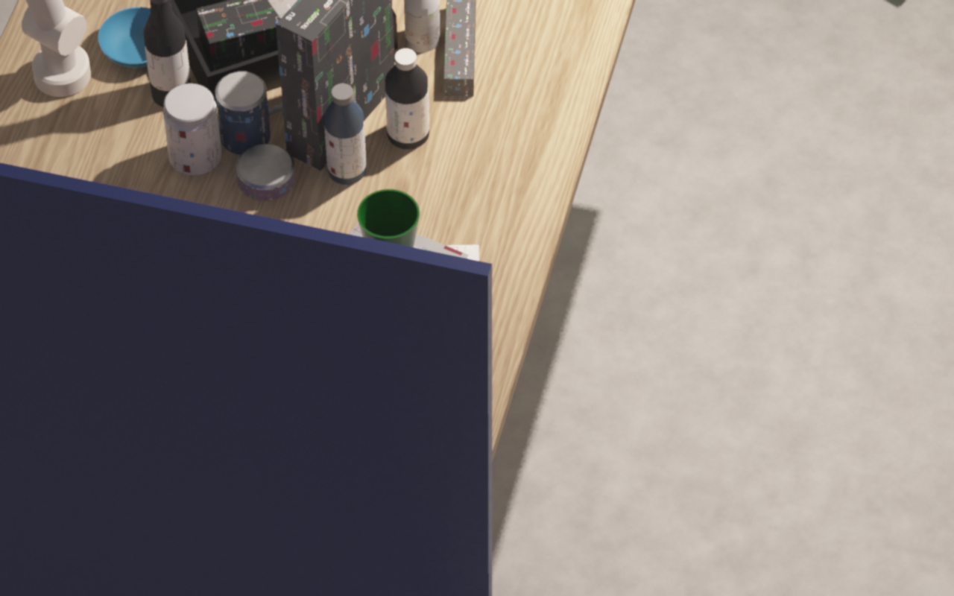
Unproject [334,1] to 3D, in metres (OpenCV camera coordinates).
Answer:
(-0.200, -0.417, 4.422)

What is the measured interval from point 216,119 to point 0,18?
135.2 cm

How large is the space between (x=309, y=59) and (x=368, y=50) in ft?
0.55

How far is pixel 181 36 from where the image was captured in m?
4.58

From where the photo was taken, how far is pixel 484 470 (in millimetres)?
4247

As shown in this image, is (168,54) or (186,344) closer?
(186,344)

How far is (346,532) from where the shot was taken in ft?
14.65

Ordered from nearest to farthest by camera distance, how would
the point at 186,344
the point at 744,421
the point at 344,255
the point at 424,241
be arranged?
1. the point at 344,255
2. the point at 186,344
3. the point at 424,241
4. the point at 744,421

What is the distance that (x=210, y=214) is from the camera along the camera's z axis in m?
3.96

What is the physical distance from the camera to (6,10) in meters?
5.79

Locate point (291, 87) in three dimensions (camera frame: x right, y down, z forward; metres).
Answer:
(-0.265, -0.300, 4.492)

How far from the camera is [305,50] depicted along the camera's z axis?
14.444 ft

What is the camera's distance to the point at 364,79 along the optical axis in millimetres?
4593

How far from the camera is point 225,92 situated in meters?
4.55

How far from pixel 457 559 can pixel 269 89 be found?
0.78m

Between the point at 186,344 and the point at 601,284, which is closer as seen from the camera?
the point at 186,344

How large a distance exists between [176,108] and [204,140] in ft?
0.21
